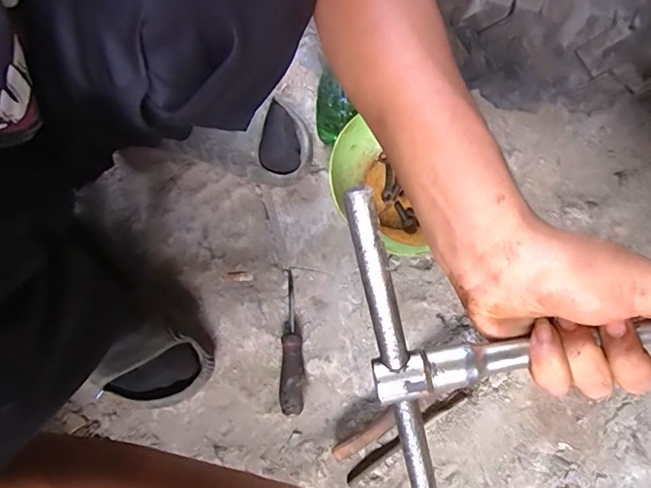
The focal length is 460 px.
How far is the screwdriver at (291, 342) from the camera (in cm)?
58.3
